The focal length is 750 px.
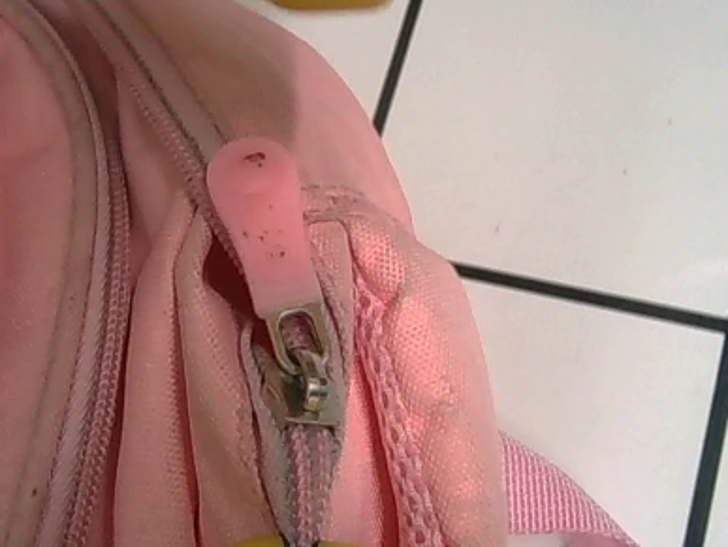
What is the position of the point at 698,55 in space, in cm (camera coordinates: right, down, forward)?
(8.8, -5.8, 21.0)

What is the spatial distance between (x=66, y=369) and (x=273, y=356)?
0.116 ft

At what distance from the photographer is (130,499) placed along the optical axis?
4.02 inches

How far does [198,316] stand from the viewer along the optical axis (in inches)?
4.15

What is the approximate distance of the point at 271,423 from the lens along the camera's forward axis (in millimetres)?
97

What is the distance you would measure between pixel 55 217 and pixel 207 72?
0.123ft

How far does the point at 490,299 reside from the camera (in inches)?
7.79

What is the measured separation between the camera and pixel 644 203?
200 mm

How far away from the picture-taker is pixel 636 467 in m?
0.18

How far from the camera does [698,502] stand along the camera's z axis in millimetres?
175

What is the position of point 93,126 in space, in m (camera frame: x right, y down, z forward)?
(-0.050, -0.027, 0.134)

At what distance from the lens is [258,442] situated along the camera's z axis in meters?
0.10

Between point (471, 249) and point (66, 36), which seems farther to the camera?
point (471, 249)

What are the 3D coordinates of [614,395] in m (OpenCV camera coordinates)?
(0.060, 0.030, 0.186)

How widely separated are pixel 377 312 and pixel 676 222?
11.5 cm

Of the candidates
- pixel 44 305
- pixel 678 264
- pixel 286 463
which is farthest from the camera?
pixel 678 264

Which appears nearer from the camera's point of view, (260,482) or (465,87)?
(260,482)

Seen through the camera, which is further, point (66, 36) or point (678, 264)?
point (678, 264)

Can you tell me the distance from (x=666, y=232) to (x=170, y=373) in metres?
0.14

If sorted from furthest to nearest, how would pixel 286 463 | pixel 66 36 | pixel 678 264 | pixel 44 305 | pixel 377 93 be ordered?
pixel 377 93 → pixel 678 264 → pixel 66 36 → pixel 44 305 → pixel 286 463

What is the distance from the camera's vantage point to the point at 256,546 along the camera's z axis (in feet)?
0.28

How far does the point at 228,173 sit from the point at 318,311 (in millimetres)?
26

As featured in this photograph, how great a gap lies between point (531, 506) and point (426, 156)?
103 mm
